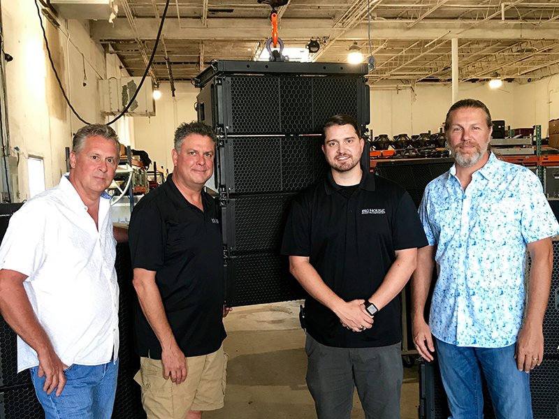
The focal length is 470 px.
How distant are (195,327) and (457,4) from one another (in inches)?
371

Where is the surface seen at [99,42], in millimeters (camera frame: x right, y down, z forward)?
(-3689, -3432, 9586)

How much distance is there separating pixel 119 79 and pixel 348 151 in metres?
8.23

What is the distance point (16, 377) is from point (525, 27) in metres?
11.6

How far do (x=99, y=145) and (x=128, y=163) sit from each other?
11.6 ft

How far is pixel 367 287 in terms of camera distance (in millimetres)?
1919

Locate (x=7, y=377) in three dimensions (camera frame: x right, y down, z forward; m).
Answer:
(-0.99, 0.61, 1.70)

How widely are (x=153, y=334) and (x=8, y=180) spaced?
10.4ft

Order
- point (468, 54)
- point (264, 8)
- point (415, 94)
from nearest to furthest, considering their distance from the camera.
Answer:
point (264, 8), point (468, 54), point (415, 94)

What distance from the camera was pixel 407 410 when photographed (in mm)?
3105

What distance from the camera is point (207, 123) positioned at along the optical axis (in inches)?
82.0

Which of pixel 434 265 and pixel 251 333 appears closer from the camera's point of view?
pixel 434 265

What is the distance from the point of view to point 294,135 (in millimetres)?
2041

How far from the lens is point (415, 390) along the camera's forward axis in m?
3.40

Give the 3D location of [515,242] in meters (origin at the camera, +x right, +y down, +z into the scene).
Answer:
(0.92, 0.13, 1.83)

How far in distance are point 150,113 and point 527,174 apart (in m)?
8.77

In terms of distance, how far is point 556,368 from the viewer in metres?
2.09

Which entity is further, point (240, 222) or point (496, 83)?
point (496, 83)

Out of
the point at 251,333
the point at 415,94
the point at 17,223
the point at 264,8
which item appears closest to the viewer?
the point at 17,223

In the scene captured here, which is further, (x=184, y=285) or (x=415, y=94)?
(x=415, y=94)

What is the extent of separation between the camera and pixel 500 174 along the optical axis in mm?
1876

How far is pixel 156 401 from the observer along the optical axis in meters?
1.84

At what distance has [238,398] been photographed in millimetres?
3391
